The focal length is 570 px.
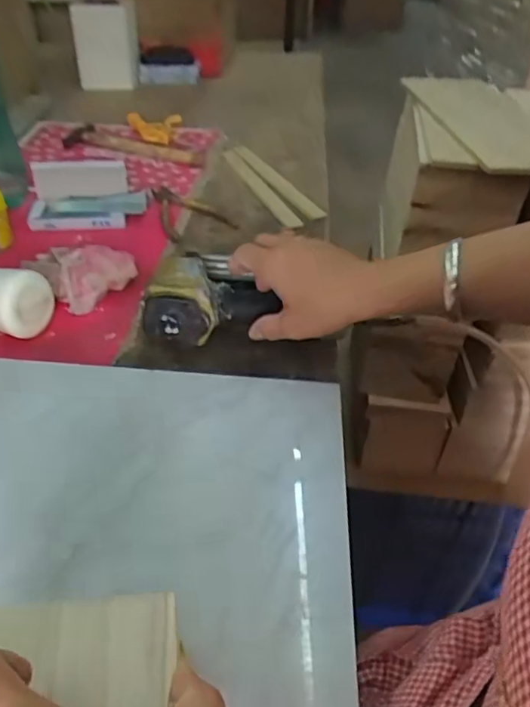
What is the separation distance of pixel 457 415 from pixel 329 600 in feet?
1.388

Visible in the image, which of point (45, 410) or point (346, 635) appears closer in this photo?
point (346, 635)

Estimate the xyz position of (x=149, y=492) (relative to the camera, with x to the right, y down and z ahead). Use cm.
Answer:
(-8.6, 10.3, 41.4)

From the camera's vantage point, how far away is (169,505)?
406 millimetres

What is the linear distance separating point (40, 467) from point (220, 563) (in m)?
0.157

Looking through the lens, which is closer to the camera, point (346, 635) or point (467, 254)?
point (346, 635)

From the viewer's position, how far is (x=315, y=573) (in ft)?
1.203

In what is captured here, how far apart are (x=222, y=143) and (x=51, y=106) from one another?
15.11 inches

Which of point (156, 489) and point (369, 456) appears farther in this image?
point (369, 456)

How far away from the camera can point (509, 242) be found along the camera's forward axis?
40.8 centimetres

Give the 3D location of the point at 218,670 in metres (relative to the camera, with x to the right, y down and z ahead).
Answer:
(-0.027, 0.183, 0.318)

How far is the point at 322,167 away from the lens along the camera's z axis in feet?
3.022

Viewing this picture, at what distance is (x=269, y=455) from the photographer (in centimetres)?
44.8

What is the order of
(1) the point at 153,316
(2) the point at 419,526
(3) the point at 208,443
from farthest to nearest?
1. (2) the point at 419,526
2. (1) the point at 153,316
3. (3) the point at 208,443

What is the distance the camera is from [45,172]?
2.481 feet

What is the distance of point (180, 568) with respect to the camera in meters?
0.367

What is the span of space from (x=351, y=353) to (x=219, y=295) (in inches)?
8.35

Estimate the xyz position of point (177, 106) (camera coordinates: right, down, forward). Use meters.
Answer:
(-0.195, -0.539, 1.298)

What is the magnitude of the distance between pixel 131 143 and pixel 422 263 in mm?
697

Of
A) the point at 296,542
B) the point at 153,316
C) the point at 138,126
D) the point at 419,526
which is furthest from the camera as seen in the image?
the point at 138,126

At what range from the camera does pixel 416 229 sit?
58.7cm

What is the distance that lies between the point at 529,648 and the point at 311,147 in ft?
2.849

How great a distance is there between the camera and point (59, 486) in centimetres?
41.0
